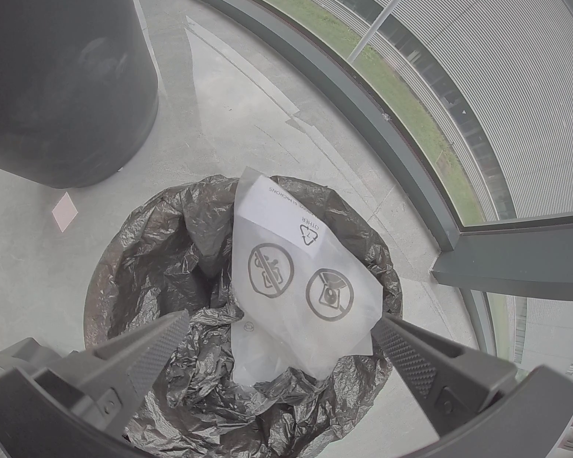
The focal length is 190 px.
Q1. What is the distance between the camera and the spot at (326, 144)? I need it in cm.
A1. Looking through the camera, the spot at (326, 144) is about 37.5 cm away.

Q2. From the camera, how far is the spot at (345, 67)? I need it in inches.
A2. From the lens, the spot at (345, 67) is about 13.8 in away.

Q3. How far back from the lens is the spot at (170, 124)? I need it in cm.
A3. The spot at (170, 124) has a depth from the camera of 28.4 cm.

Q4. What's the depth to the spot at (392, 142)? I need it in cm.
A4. Seen from the camera, the spot at (392, 142) lies at a depth of 37.4 cm.

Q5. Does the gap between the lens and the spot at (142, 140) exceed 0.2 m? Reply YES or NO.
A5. YES.

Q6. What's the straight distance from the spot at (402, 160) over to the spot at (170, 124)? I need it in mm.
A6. From the spot at (402, 160) to the spot at (170, 124) it is 491 mm.

